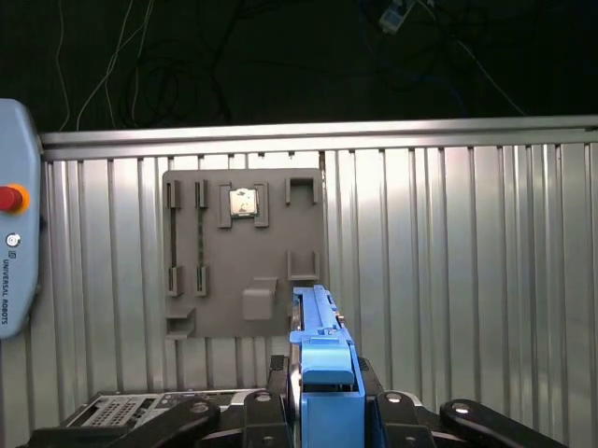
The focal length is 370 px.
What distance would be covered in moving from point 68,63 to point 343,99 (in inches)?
39.12

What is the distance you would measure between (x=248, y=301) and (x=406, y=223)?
251 mm

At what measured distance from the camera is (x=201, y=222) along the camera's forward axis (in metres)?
0.472

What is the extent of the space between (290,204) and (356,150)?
115mm

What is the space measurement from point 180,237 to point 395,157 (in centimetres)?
29.9

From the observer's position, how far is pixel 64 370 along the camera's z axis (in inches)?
19.01

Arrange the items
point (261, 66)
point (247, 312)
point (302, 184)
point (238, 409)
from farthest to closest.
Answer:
point (261, 66)
point (302, 184)
point (247, 312)
point (238, 409)

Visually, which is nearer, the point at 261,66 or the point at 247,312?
the point at 247,312

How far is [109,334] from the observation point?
483 mm

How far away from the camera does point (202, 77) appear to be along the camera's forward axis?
4.267ft

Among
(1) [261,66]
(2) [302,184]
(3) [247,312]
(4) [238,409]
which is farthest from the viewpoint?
(1) [261,66]

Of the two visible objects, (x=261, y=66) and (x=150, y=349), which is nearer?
(x=150, y=349)

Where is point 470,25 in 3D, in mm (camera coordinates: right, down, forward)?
(618, -733, 1317)

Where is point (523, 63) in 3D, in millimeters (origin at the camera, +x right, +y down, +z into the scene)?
(817, -604, 1328)

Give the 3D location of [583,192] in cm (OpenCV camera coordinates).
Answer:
(38.4, -4.9, 49.4)

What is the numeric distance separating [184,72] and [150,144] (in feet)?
3.136

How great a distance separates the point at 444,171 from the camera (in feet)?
1.610

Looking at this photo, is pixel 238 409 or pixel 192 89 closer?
pixel 238 409

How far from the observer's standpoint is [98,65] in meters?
1.309

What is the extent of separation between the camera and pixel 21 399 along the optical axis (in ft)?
1.584

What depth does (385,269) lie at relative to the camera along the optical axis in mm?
488

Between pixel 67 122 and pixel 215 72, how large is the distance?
0.561 meters

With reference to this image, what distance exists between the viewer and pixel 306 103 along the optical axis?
130.6 centimetres
